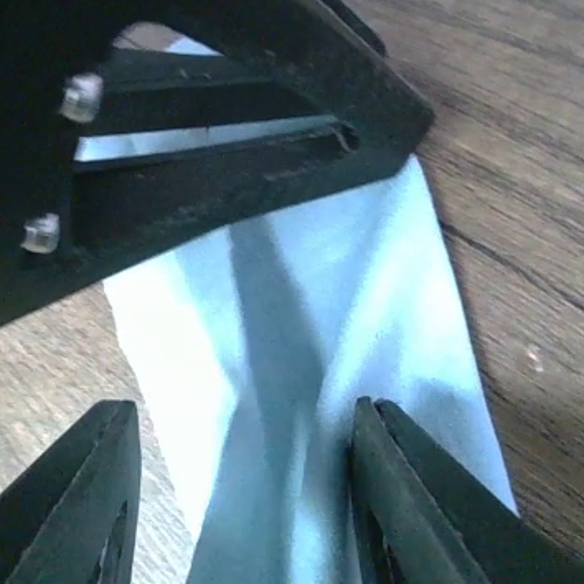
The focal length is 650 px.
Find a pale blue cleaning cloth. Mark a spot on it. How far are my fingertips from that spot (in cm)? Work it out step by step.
Where the fingertips would meet: pixel (245, 438), depth: about 9.5 cm
Pale blue cleaning cloth: pixel (306, 309), depth: about 11.7 cm
Forward = object depth - fingertip depth = 11.7 - 9.5 = 2.2 cm
Right of the fingertips: about 1.1 cm
Down from the fingertips: about -1.6 cm
Total distance = sqrt(forward^2 + right^2 + down^2) = sqrt(2.2^2 + 1.1^2 + (-1.6)^2) = 2.9 cm
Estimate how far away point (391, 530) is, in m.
0.07
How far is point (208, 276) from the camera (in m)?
0.13
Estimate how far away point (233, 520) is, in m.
0.11
